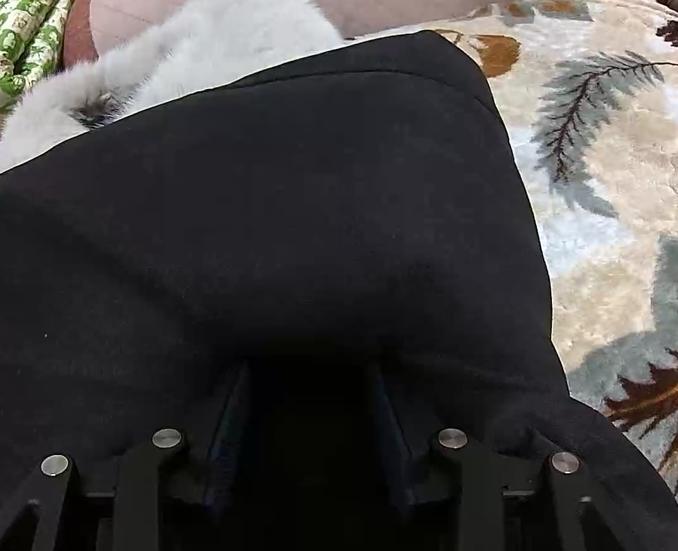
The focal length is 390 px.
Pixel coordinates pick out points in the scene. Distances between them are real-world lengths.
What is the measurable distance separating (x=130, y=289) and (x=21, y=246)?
0.057 meters

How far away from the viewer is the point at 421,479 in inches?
2.79

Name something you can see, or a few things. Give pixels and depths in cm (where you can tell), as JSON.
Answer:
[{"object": "large black garment", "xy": [214, 221], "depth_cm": 11.3}, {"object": "grey-white fur collar", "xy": [214, 39], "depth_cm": 19.2}, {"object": "leaf-patterned blanket", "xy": [659, 209]}]

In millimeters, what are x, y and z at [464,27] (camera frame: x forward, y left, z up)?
(307, -128, 239)

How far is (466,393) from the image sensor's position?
0.344 ft

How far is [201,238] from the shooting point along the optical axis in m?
0.112

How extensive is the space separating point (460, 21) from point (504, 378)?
0.384m

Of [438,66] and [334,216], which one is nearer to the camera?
[334,216]

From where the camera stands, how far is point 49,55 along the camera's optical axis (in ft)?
1.126

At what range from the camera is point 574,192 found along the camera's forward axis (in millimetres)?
163

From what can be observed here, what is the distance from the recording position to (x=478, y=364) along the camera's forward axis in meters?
0.108

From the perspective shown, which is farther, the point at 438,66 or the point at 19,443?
the point at 438,66

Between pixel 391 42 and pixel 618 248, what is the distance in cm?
13.4

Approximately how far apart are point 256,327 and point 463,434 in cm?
6.4

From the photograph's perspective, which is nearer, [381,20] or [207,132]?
[207,132]

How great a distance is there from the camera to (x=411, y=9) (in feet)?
1.143

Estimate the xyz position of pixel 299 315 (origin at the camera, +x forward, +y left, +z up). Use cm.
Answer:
(10.9, 1.1, -1.2)

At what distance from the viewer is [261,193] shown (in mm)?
115
